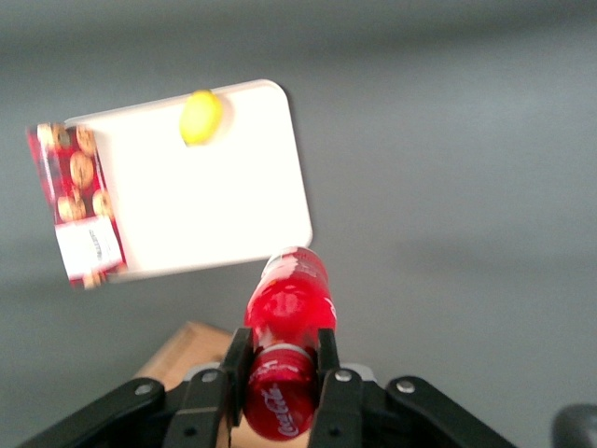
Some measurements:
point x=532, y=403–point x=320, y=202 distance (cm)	48
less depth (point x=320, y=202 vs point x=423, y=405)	point x=423, y=405
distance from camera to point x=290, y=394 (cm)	12
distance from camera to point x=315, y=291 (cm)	17
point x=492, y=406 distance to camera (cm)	59
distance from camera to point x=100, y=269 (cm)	54
